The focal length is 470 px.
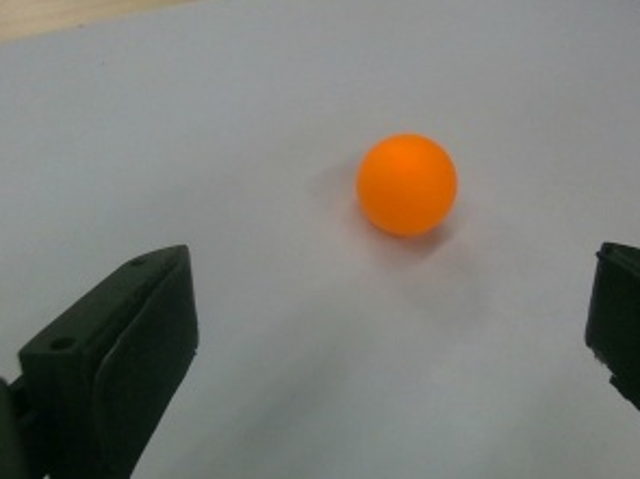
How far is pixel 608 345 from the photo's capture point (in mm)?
71

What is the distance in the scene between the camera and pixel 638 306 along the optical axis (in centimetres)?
6.5

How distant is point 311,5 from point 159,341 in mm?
274

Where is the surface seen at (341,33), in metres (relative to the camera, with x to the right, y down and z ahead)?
(0.013, -0.124, 0.283)

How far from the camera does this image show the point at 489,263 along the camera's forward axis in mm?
193

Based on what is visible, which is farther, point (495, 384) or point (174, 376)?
point (495, 384)

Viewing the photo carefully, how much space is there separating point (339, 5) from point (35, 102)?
18.8 centimetres

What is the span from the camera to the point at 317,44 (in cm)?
27.3

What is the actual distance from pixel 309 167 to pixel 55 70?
13.2 cm

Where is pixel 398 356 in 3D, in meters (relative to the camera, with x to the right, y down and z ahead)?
(0.027, 0.041, 0.163)

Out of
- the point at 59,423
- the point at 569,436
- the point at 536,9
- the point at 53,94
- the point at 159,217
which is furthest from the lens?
the point at 536,9

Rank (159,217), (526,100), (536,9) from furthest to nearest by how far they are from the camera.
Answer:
(536,9) → (526,100) → (159,217)

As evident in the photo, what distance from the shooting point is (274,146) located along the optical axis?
0.719 ft

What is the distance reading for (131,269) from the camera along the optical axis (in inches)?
3.42

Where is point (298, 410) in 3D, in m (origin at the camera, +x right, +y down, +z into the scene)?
(-0.007, 0.054, 0.149)

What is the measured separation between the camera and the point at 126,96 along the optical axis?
226 millimetres

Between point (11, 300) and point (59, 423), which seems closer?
point (59, 423)

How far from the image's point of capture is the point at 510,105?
0.861 feet

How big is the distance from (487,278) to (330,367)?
0.08 metres

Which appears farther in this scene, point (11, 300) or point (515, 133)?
point (515, 133)

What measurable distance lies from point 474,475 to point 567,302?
0.272 feet

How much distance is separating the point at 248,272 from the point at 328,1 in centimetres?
21.2

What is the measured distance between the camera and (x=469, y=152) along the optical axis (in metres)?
0.23
